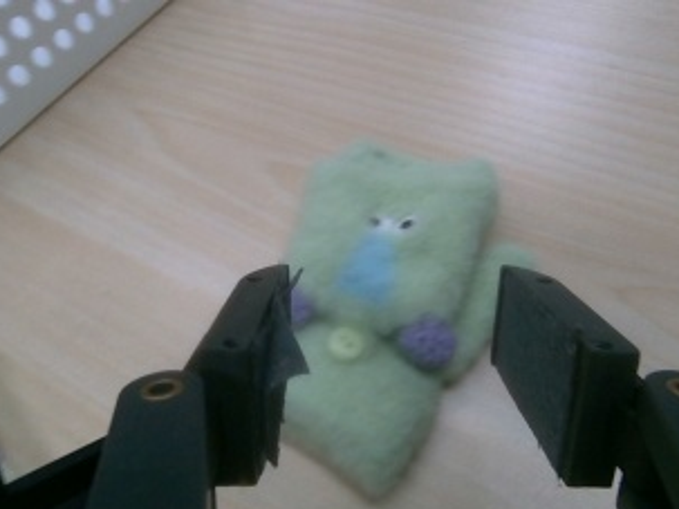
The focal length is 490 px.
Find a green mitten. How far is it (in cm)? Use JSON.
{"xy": [393, 294], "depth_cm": 15.0}
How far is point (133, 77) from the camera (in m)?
0.259
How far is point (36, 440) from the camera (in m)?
0.162
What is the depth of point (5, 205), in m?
0.221
